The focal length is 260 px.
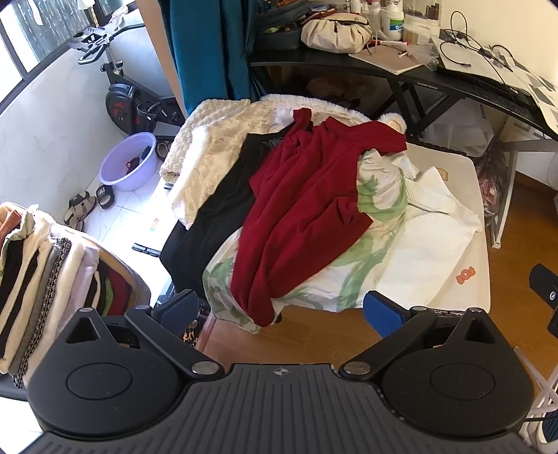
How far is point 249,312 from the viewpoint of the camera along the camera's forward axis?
1.822 ft

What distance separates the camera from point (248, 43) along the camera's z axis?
676 millimetres

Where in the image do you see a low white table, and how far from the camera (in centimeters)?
(478,279), 48.7 centimeters

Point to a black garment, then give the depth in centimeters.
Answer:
(216, 217), 58.8 centimeters

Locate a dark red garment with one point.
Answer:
[307, 210]

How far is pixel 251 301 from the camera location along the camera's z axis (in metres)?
0.538

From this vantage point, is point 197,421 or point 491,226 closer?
point 197,421

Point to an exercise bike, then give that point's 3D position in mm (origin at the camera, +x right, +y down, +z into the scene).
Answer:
(122, 94), at (-1000, -867, 1276)

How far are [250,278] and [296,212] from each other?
162 mm

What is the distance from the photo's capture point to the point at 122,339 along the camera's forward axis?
0.264ft

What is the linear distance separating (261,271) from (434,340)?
446 millimetres

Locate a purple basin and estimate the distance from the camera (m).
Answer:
(129, 161), 1.562 m

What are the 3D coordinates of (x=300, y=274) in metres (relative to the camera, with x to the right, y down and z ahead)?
(0.041, 0.085, 0.519)

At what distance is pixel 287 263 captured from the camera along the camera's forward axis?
0.508 m

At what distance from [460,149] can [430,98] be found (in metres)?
0.355

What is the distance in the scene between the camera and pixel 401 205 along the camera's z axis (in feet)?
1.837

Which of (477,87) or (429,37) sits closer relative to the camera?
(477,87)

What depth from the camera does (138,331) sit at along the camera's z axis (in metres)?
0.075

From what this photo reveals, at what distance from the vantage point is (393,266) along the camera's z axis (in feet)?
1.687

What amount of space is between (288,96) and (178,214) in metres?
0.507

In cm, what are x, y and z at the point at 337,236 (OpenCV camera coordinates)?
(11.3, 1.0, 51.5)

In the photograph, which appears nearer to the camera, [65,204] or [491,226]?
[491,226]
